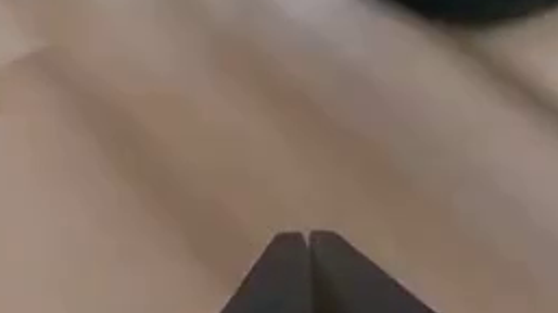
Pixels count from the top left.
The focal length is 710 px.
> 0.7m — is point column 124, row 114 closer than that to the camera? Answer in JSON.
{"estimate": true}
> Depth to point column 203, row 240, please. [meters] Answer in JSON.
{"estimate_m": 0.346}
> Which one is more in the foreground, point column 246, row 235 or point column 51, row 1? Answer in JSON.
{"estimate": "point column 246, row 235"}
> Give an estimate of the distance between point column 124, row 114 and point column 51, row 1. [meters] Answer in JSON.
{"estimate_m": 0.104}
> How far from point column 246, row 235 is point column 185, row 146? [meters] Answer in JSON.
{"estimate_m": 0.062}
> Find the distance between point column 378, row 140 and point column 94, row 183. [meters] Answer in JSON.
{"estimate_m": 0.158}
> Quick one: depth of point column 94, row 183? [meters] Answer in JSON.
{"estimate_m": 0.357}
